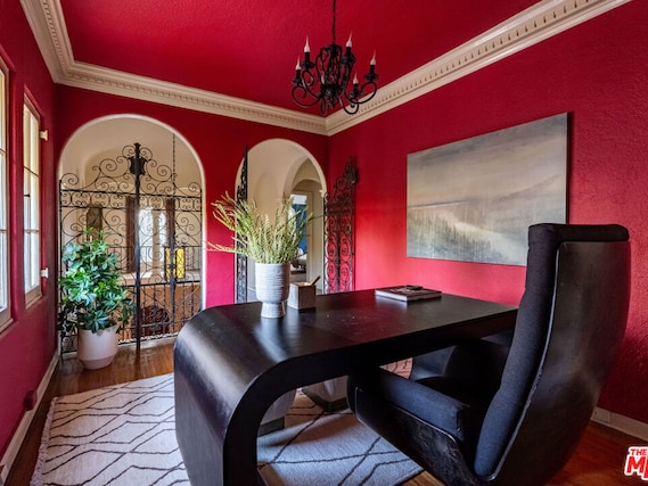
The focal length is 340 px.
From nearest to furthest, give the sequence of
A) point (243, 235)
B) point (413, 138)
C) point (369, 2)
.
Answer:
point (243, 235), point (369, 2), point (413, 138)

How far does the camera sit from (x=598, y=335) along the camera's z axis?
98 centimetres

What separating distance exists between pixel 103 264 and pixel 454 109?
345 cm

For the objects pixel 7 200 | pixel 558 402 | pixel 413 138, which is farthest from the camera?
pixel 413 138

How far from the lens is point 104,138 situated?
538 centimetres

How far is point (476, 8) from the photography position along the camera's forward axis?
2.35m

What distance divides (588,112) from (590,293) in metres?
1.91

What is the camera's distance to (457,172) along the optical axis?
2997mm

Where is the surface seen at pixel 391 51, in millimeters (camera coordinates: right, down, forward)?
(574, -1644, 2907)

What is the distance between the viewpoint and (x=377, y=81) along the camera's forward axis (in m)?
3.51

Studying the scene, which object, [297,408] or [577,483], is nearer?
[577,483]

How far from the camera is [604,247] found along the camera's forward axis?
0.94 metres

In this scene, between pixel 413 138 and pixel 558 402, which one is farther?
pixel 413 138

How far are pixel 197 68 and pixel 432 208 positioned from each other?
2.59 metres

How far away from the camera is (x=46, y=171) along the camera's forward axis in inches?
107

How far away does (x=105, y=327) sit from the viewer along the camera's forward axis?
2.89m

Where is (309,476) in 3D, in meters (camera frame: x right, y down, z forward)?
(-0.08, 1.15, 1.66)

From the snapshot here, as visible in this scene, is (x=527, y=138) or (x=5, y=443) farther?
(x=527, y=138)

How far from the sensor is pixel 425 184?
3.29 metres

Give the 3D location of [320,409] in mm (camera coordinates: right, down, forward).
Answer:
(-26, 1144, 2312)

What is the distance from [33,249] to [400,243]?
3200mm

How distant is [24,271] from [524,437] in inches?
106

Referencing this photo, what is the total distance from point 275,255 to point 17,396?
177 centimetres
